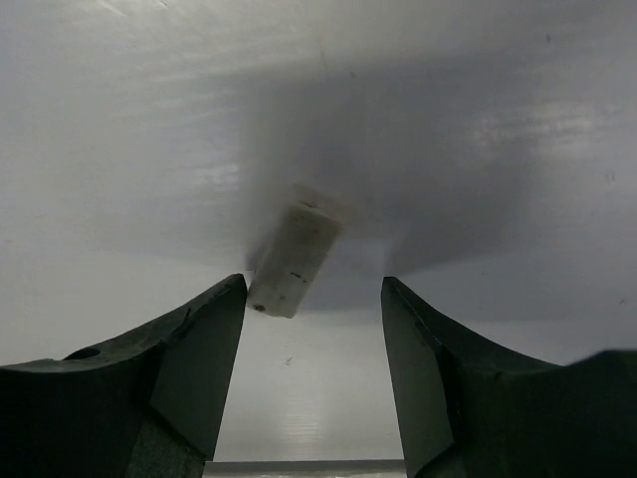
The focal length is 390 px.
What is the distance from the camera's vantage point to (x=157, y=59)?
111 millimetres

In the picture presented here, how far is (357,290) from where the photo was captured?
160mm

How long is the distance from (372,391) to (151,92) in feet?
0.56

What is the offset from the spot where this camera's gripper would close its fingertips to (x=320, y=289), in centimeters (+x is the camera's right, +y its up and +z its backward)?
(0.3, -0.3, -1.2)

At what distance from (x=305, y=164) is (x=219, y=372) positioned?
7.0 cm

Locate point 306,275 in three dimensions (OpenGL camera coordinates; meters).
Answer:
(-0.008, -0.014, -0.143)

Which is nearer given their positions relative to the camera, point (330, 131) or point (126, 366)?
point (126, 366)

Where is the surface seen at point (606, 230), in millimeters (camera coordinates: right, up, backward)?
(99, 2, -137)

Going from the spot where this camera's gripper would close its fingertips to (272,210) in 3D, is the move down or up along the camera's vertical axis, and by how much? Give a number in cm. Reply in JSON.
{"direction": "up", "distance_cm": 2.8}

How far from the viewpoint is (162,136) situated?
0.12 m

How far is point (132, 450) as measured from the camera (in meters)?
0.07

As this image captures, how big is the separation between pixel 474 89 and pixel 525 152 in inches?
1.09

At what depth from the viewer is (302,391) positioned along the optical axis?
20.7 centimetres

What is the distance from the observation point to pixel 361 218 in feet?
0.46

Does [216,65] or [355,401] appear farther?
[355,401]

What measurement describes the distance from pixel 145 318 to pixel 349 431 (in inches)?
5.30

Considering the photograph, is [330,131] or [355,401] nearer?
[330,131]

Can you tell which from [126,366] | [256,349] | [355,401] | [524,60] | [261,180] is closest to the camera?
[126,366]

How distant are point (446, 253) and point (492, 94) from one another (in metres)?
0.06

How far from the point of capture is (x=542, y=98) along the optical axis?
0.11m

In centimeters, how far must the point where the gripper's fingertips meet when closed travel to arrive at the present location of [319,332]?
3.7

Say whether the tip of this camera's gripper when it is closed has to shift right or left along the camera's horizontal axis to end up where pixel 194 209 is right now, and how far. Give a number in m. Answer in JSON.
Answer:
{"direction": "left", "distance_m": 0.042}

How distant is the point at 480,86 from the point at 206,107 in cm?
8.1

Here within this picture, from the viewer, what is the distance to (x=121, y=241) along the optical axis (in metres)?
0.15

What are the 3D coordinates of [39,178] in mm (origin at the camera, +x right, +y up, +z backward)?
(-102, 20, -137)

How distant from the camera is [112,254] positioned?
0.16 metres

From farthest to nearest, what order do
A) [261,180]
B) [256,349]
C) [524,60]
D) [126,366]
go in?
[256,349] → [261,180] → [524,60] → [126,366]
